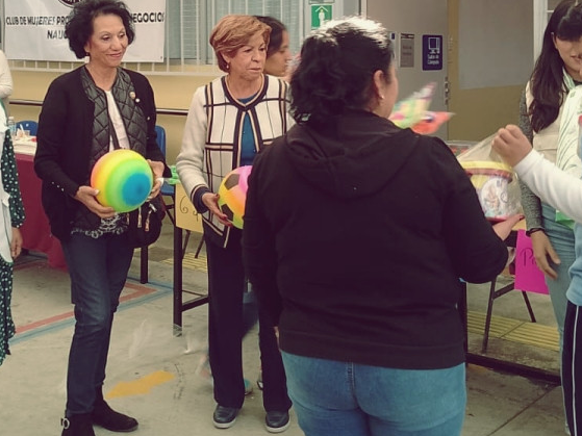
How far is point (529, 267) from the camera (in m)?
3.59
